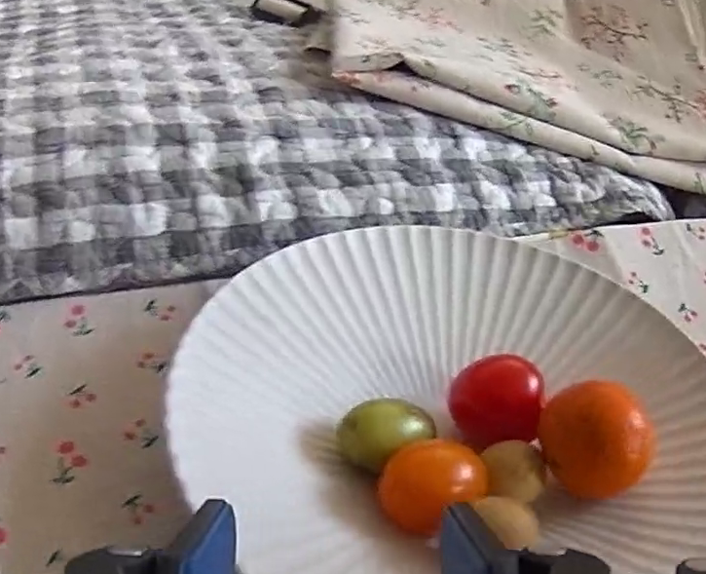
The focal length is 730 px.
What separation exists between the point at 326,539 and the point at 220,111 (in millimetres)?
250

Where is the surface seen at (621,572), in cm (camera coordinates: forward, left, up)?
(20.7, -8.6, -8.9)

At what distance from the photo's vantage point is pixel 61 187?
1.068 ft

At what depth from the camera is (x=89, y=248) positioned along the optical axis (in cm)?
32.1

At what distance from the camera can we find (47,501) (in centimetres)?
23.3

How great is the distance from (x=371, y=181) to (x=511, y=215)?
0.262 feet

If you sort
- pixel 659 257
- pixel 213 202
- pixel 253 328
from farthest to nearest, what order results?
pixel 659 257 > pixel 213 202 > pixel 253 328

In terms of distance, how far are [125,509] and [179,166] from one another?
0.178 metres

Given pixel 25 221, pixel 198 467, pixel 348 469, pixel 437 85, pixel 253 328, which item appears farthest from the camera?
pixel 437 85

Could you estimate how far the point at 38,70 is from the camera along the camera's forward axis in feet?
1.283

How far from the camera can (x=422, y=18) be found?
54.1 cm

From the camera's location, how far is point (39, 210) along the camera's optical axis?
0.318 metres

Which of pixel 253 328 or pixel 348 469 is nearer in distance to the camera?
pixel 348 469

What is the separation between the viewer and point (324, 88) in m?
0.420

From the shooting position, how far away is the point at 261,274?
0.288 meters

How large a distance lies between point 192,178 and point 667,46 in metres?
0.393

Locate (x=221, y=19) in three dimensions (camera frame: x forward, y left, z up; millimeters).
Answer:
(543, 103, 213)

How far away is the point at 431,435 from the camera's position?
249mm

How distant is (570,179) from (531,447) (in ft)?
0.702

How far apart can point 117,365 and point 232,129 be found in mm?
144

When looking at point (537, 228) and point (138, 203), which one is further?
point (537, 228)

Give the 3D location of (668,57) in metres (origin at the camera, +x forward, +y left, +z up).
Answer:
(0.513, -0.247, 0.183)

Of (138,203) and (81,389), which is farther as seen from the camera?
(138,203)
